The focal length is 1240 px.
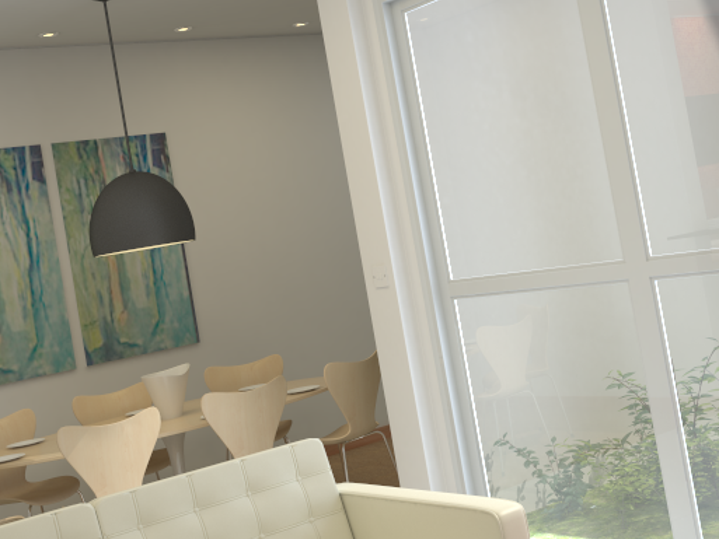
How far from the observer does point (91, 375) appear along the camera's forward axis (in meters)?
8.46

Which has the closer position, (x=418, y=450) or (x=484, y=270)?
(x=484, y=270)

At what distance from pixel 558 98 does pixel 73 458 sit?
2.92 m

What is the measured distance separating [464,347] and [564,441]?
0.73 m

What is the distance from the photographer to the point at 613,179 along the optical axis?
16.2ft

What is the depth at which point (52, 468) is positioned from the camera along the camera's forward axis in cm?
828

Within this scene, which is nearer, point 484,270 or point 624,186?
point 624,186

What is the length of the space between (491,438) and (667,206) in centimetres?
164

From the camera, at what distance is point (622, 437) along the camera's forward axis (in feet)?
16.9

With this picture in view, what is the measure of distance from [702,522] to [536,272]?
49.7 inches

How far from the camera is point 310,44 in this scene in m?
9.59

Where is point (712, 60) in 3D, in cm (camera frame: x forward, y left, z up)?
(443, -129, 76)

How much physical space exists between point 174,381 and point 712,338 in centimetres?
351

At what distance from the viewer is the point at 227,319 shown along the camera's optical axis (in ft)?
29.7

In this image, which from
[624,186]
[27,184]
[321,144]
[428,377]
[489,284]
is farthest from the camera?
[321,144]

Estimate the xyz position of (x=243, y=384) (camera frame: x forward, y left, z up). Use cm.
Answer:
(822, 75, -74)

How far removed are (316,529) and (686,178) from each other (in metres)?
1.90

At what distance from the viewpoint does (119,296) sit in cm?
858

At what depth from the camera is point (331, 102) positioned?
9.66m

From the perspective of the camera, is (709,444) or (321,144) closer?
(709,444)

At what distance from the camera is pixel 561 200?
5.22 metres

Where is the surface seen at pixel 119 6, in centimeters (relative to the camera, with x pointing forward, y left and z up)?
(758, 146, 161)

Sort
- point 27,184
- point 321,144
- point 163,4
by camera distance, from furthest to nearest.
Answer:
point 321,144 > point 27,184 > point 163,4
